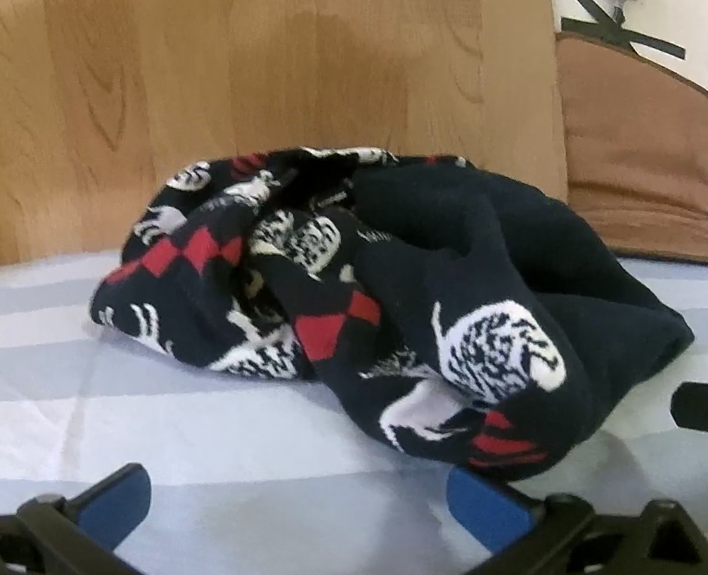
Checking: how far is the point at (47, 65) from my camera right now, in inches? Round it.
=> 14 in, roughly.
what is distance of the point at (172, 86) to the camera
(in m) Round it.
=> It's 0.41 m away.
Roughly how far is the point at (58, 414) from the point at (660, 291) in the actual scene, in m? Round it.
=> Roughly 0.43 m.
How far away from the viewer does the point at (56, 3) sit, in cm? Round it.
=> 33 cm, roughly.
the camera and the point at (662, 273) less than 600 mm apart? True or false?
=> True
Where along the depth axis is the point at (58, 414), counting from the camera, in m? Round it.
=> Its depth is about 0.19 m.
